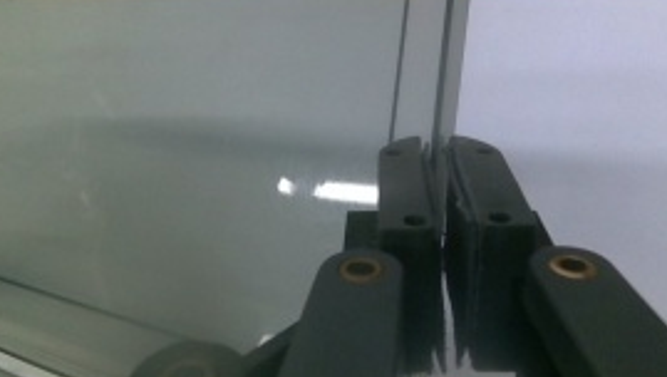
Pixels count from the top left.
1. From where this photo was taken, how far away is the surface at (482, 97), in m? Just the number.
0.191
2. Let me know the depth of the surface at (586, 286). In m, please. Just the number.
0.065
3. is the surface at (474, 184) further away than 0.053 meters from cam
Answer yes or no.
Yes
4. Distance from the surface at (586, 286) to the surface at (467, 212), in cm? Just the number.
2.2
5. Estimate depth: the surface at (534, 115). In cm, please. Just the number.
17.9
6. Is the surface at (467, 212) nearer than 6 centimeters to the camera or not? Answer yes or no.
No
